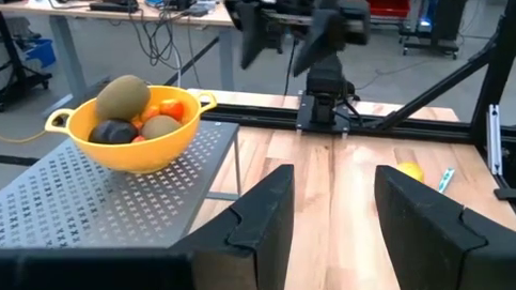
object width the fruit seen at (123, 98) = 7.0 cm
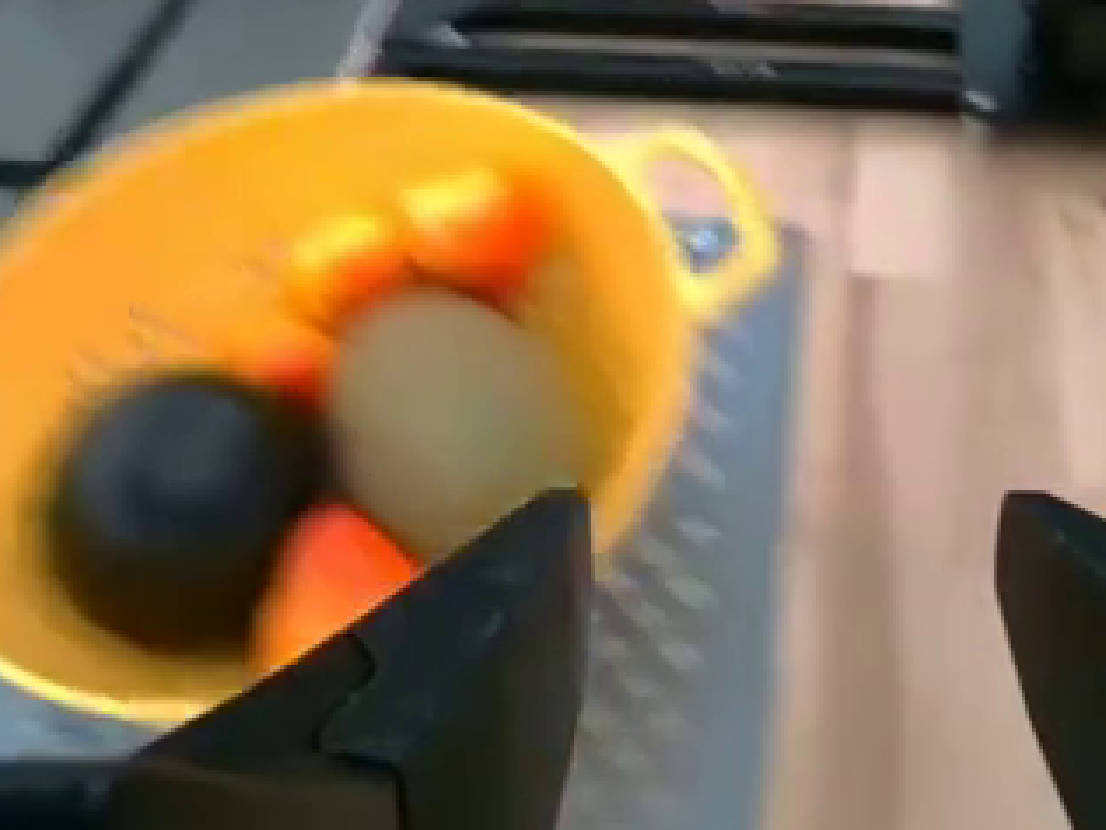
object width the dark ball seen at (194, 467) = 4.5 cm
